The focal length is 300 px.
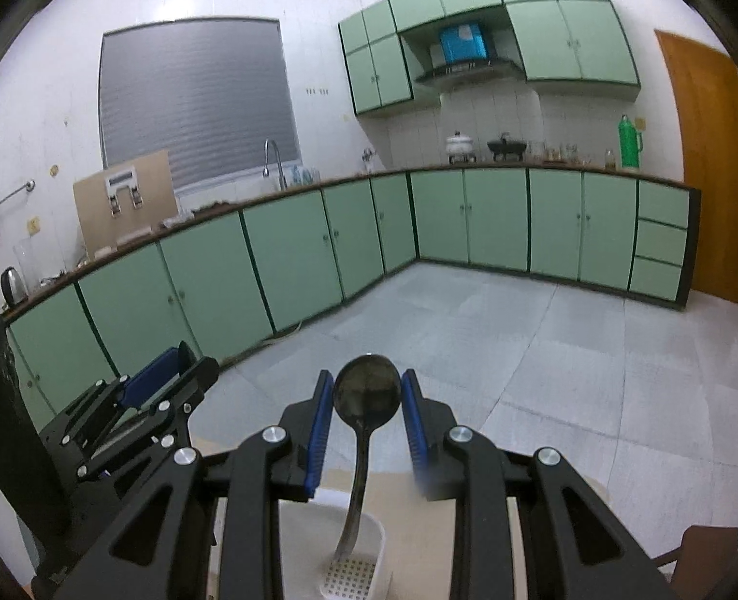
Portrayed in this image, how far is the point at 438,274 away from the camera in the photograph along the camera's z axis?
213.9 cm

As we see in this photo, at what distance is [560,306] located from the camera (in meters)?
1.433

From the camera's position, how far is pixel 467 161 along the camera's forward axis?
1.960 metres

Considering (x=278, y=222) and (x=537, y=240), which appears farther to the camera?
(x=537, y=240)

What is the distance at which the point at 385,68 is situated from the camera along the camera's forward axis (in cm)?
188.1

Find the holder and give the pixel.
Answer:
(352,566)

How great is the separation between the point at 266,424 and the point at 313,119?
218.7cm

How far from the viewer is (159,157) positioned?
1113mm

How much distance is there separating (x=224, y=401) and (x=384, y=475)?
1.157m

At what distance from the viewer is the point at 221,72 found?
4.594 ft

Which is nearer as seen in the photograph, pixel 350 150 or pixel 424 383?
pixel 424 383

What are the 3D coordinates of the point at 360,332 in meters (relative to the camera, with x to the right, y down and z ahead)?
(-0.044, 0.172, 1.572)

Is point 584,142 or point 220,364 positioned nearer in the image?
point 220,364

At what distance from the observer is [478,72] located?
151.2cm

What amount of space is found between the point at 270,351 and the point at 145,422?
1497mm

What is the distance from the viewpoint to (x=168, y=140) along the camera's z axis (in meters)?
1.328

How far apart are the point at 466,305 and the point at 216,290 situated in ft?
4.411

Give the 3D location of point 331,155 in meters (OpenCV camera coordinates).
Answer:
(-0.306, -1.194, 2.240)
